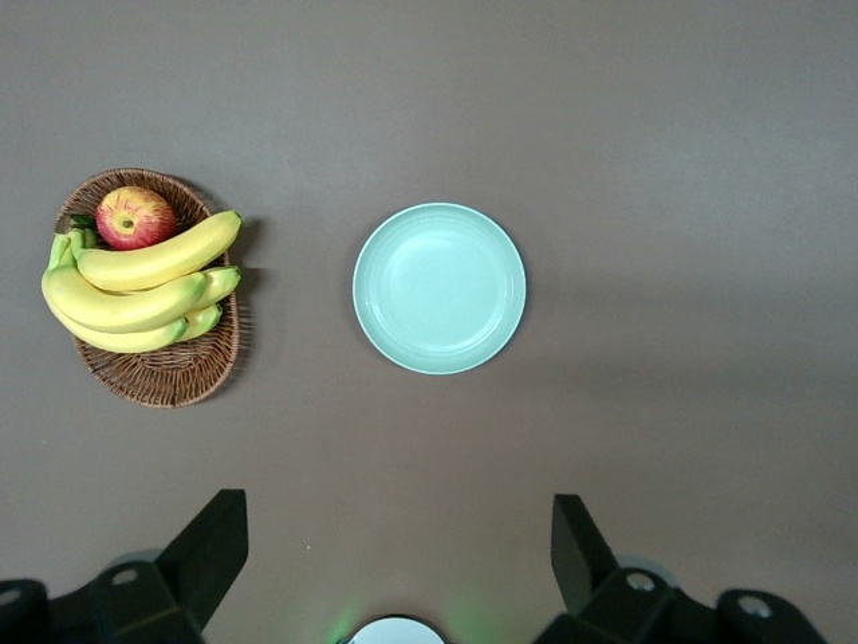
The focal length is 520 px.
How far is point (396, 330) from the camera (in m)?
0.62
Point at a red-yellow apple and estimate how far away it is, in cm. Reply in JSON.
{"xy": [136, 218], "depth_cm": 54.2}
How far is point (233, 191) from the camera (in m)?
0.60
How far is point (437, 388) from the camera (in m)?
0.65
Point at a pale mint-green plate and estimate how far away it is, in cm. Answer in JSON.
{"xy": [439, 287], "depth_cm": 61.8}
